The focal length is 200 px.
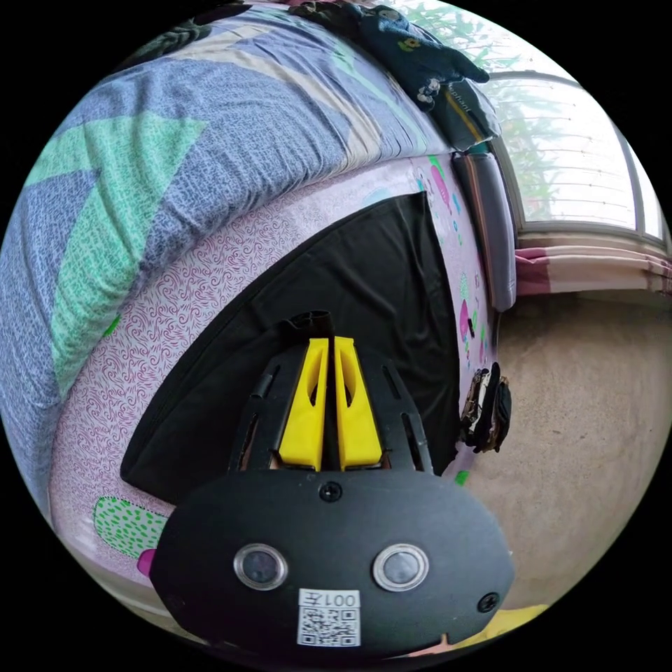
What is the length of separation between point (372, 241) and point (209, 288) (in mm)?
227

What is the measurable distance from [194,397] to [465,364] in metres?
0.866

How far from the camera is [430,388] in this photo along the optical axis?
452mm

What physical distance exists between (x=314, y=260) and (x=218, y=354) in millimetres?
139

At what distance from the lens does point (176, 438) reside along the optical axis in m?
0.125

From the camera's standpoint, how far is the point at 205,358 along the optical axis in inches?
5.68

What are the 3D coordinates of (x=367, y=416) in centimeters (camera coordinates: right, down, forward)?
(1.2, 3.1, 7.6)

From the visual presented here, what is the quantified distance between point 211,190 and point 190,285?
3.08 inches

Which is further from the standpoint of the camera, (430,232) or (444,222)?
(444,222)

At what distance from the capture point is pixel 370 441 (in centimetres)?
6.7

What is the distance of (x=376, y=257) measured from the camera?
27.8 centimetres

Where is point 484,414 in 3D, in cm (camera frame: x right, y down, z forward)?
(66.4, 33.6, 71.1)

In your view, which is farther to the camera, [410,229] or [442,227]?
[442,227]

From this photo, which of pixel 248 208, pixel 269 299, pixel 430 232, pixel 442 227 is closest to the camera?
pixel 248 208

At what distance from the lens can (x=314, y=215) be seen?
8.04 inches

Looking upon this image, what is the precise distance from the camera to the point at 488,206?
694 millimetres

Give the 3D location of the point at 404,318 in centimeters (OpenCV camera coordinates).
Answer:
(12.0, -4.0, 34.1)

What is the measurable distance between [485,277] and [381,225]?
116.8 centimetres

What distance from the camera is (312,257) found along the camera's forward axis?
207mm

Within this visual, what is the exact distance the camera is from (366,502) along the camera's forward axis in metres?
0.043

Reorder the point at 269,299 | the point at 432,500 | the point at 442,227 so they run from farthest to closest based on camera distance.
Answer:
the point at 442,227
the point at 269,299
the point at 432,500

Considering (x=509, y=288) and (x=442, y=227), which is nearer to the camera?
(x=442, y=227)

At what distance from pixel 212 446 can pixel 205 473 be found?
0.112ft
